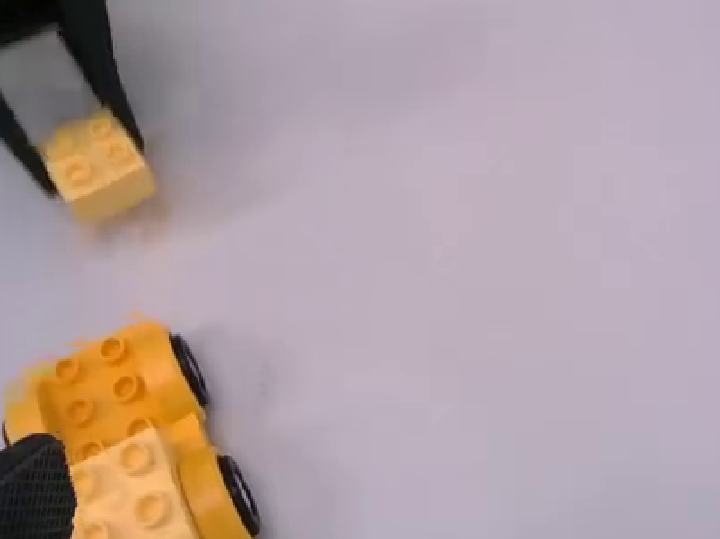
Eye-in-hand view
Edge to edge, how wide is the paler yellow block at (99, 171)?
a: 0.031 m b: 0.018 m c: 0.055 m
a
